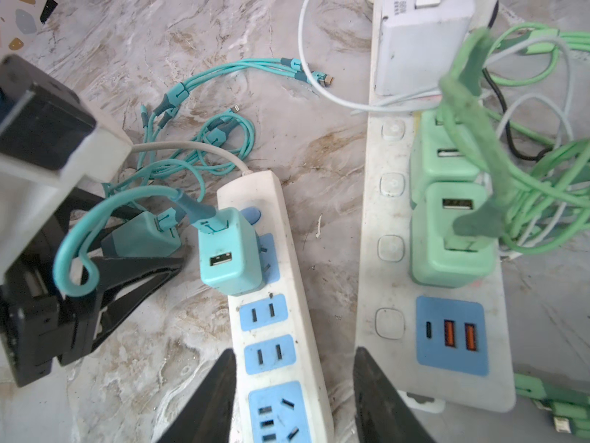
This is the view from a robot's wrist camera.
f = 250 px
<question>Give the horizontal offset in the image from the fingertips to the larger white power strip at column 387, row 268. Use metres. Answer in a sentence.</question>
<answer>The off-center distance of the larger white power strip at column 387, row 268 from the gripper centerline is 0.056 m to the right.</answer>
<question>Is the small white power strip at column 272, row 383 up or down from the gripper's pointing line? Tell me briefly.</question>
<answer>The gripper should go down.</answer>
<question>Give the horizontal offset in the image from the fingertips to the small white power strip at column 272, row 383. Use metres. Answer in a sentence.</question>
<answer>The off-center distance of the small white power strip at column 272, row 383 from the gripper centerline is 0.015 m to the left.</answer>
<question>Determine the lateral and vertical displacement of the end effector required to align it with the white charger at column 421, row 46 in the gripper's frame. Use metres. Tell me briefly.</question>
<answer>Go 0.077 m to the right and 0.109 m up.</answer>
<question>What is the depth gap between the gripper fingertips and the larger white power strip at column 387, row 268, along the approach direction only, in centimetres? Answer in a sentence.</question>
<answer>Along the tool axis, the larger white power strip at column 387, row 268 sits beyond the tool tip by 6.3 cm.</answer>
